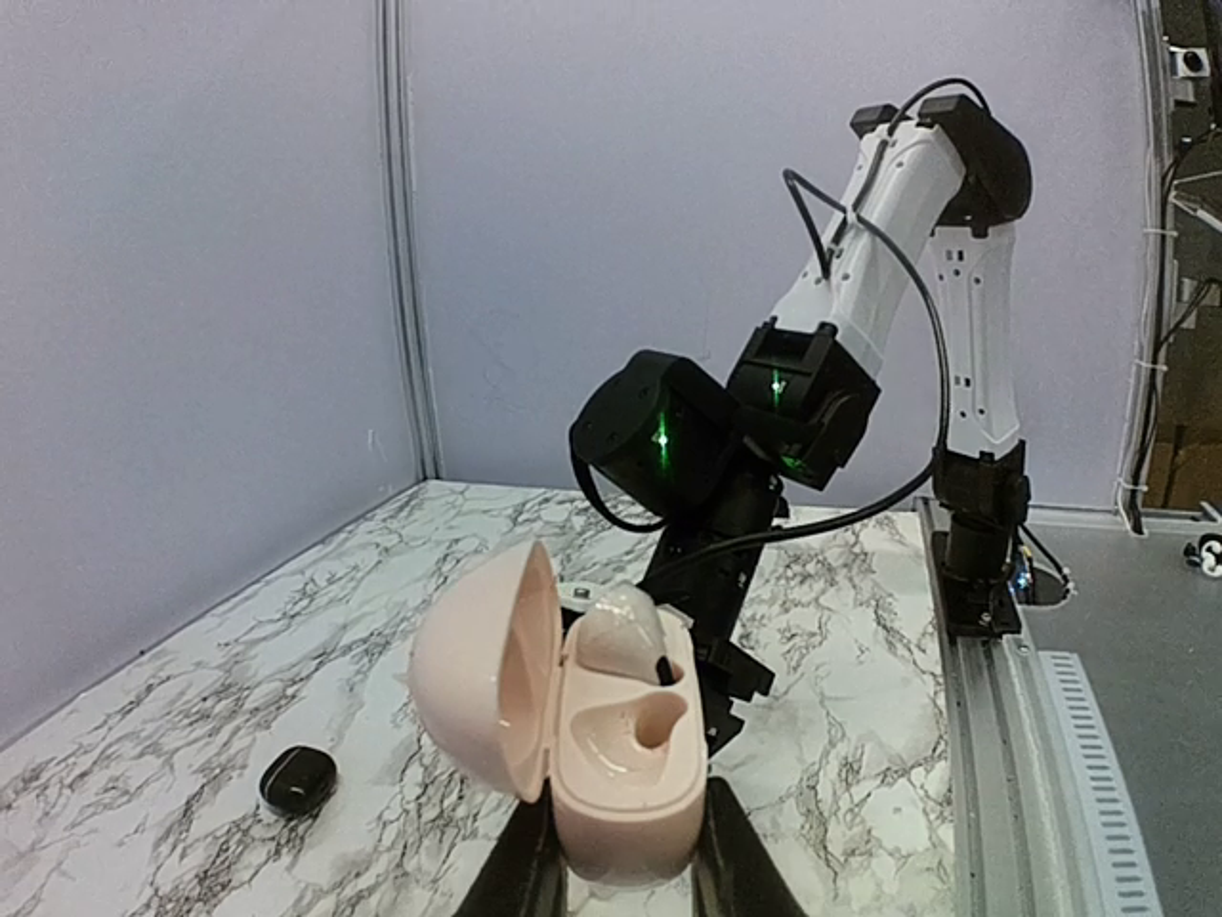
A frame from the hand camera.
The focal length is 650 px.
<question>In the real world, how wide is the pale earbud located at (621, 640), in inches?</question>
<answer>It's about 0.5 in across.</answer>
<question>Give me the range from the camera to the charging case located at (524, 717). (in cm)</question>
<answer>Depth: 7.9 cm.</answer>
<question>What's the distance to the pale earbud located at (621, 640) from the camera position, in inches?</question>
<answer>Somewhere near 3.7 in.</answer>
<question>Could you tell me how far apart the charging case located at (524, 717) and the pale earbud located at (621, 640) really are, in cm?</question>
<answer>Approximately 2.0 cm.</answer>
